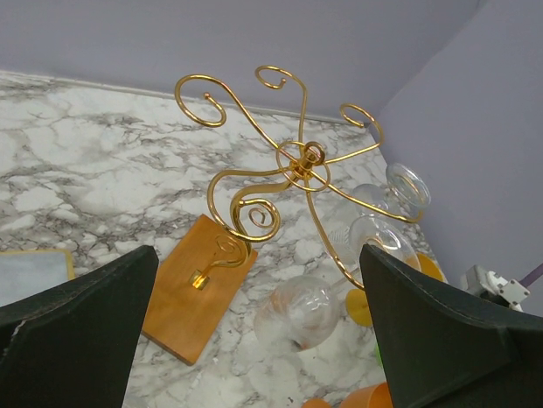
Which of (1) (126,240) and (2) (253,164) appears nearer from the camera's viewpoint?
(1) (126,240)

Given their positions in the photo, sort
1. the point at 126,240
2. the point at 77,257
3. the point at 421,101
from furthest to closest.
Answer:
the point at 421,101 > the point at 126,240 > the point at 77,257

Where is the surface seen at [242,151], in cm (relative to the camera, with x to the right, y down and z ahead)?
(-6.3, -11.3, 74.6)

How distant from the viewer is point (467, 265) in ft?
2.739

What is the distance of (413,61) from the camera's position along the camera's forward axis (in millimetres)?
892

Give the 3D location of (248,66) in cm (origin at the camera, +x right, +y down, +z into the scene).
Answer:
(-4.9, -29.8, 74.5)

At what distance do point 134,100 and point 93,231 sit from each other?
303mm

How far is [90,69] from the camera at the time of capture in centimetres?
64.2

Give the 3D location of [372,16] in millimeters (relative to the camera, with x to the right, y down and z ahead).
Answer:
(213, -397, 724)

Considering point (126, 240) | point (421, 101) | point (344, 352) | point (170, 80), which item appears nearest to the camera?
point (126, 240)

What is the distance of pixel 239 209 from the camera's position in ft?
1.259

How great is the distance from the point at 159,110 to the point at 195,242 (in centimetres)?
30.8

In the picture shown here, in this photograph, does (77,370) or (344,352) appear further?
(344,352)

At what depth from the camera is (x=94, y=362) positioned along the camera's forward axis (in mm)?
97

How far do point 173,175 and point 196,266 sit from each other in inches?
7.42

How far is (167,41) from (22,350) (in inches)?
26.44

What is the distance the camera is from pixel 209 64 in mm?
710

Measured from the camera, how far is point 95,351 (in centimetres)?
9.8

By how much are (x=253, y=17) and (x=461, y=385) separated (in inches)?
27.49

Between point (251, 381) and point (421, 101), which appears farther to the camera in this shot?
point (421, 101)

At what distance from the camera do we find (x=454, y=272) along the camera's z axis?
86.4 centimetres

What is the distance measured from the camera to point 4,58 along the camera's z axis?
577 millimetres

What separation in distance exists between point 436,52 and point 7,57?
0.938m
